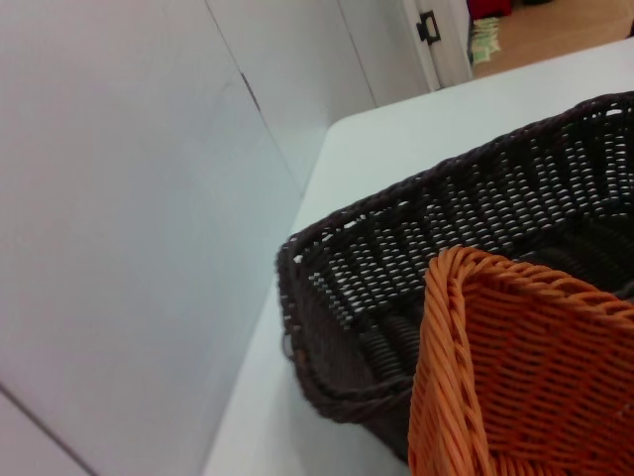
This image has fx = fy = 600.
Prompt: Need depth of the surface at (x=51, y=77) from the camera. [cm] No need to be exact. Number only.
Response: 43

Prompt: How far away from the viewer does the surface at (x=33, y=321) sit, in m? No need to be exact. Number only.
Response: 0.39

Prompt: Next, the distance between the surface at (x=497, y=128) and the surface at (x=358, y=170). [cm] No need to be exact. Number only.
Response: 18

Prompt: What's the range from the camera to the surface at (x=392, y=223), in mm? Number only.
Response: 575

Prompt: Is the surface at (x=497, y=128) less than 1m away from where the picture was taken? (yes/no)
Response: Yes

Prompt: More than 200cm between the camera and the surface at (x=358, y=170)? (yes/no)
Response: No

